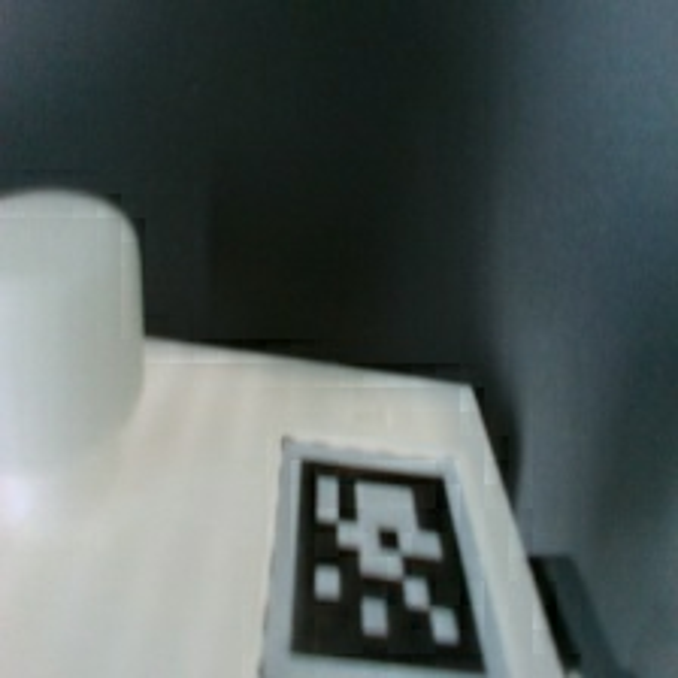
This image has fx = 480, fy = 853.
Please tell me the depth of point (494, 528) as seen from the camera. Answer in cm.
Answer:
6.1
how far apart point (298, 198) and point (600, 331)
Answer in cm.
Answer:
5.2
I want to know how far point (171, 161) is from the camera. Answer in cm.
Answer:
7.2
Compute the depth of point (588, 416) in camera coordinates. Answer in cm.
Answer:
8.4
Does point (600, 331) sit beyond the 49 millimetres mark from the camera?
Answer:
Yes.
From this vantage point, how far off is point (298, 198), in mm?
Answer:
73
